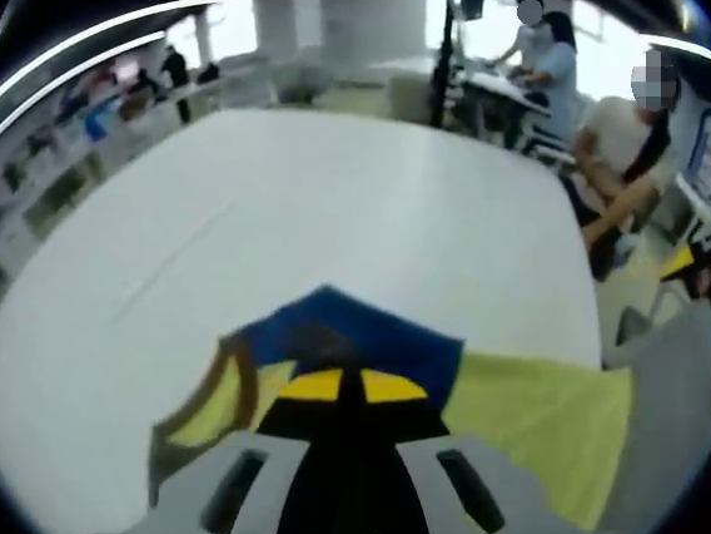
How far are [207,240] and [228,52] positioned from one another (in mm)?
5493

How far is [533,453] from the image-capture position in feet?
0.501

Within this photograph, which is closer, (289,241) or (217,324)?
(217,324)

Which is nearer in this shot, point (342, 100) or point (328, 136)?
point (328, 136)

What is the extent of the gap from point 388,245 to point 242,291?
18.0cm

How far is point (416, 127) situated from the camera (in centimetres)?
60.2

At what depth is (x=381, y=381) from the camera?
10.2cm

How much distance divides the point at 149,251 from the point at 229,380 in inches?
10.22

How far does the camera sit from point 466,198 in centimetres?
39.3

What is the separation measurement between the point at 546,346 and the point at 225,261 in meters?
0.387

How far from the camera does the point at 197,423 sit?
0.570ft

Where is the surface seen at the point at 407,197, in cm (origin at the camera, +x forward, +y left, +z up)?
(39.0, -7.9, 10.5)

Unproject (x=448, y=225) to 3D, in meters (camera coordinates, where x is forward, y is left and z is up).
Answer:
(0.349, -0.129, 0.057)

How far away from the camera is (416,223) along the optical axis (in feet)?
1.145

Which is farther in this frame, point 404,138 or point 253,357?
point 404,138

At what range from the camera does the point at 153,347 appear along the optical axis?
22.0cm

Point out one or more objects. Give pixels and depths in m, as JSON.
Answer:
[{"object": "yellow garment", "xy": [540, 418], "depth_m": 0.174}, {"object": "blue cloth", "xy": [352, 330], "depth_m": 0.240}]

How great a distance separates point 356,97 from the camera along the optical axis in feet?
10.696
